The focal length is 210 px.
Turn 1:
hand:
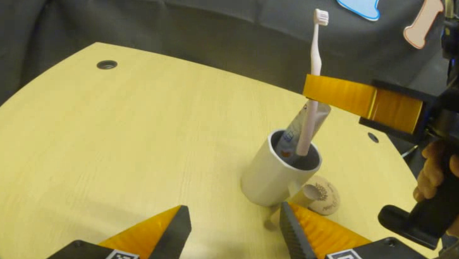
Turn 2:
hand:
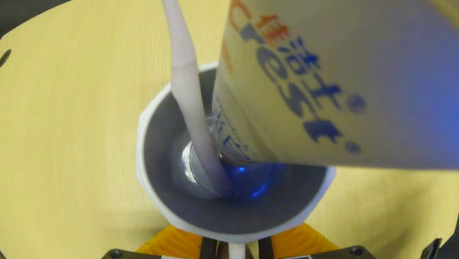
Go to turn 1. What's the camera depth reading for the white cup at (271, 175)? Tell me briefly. It's 9.2 inches away.
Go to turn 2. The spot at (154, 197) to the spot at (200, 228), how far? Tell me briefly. Approximately 0.9 inches.
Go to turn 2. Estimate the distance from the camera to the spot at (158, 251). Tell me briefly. Close to 3.0 inches.
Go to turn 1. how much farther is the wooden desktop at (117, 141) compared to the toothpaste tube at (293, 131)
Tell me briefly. 2.4 inches farther.
